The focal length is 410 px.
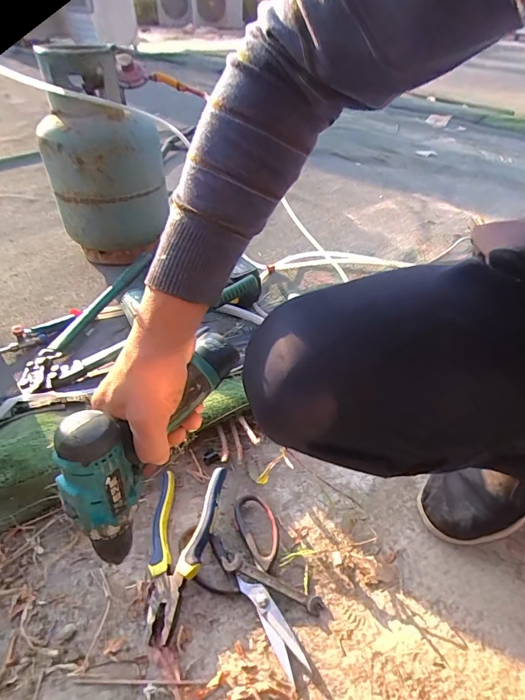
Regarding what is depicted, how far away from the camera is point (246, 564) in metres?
0.466

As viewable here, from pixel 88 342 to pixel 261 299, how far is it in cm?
35.9

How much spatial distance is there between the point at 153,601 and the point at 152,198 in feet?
2.453

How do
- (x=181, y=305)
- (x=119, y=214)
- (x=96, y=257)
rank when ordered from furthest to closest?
(x=96, y=257) > (x=119, y=214) > (x=181, y=305)

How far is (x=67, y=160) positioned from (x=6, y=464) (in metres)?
0.619

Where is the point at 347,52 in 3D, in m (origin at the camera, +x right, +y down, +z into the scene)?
(0.053, -0.183, 0.253)

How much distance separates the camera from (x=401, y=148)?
1.789m

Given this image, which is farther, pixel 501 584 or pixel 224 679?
pixel 501 584

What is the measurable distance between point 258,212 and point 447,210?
1202mm

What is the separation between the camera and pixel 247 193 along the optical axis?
0.324 meters

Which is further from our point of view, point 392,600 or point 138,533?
point 138,533

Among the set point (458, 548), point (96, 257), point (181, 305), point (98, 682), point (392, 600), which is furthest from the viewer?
point (96, 257)

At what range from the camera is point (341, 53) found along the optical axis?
256 millimetres

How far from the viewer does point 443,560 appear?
19.45 inches

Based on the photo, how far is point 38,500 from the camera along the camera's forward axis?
1.673 feet

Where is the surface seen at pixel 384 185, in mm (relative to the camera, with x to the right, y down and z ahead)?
(438, -593, 1479)

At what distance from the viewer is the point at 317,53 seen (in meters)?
0.267

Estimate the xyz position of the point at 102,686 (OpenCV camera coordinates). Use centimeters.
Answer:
(-15.3, 32.3, 39.4)

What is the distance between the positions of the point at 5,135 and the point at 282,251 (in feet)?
5.408

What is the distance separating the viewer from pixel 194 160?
31.8 centimetres

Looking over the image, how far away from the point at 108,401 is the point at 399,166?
161.1cm

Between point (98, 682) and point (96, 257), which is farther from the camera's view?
point (96, 257)

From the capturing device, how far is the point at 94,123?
80.5 centimetres
